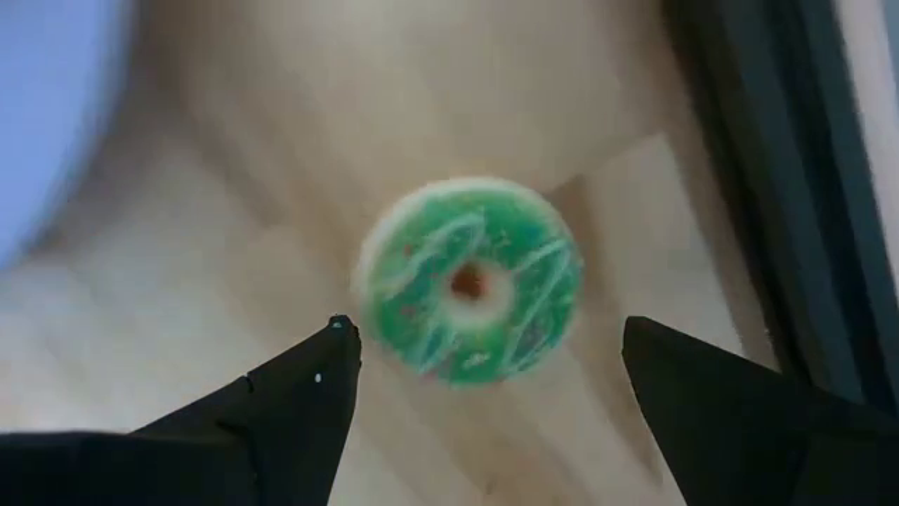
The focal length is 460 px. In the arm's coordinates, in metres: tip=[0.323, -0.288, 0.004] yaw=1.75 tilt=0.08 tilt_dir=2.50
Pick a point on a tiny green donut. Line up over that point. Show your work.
Tiny green donut: at (467, 279)
Going straight down, the gripper lands at: (491, 323)
Gap right in the image ≈ -0.006 m
Gap up in the image ≈ 0.011 m
Image right, in the arm's axes = (cos(yaw), sin(yaw)) = (cos(1.75), sin(1.75)) = (-0.178, 0.984)
Image up, in the arm's axes = (-sin(yaw), cos(yaw)) = (-0.984, -0.178)
Move = gap right * image right + gap up * image up = -0.006 * (-0.178, 0.984) + 0.011 * (-0.984, -0.178) = (-0.010, -0.008) m
New position = tip + move = (0.323, -0.288) + (-0.010, -0.008) = (0.313, -0.296) m
Distance to move = sqrt((-0.010)^2 + (-0.008)^2) = 0.013 m
Lined up already (within 0.02 m)? 0.013 < 0.02, so yes
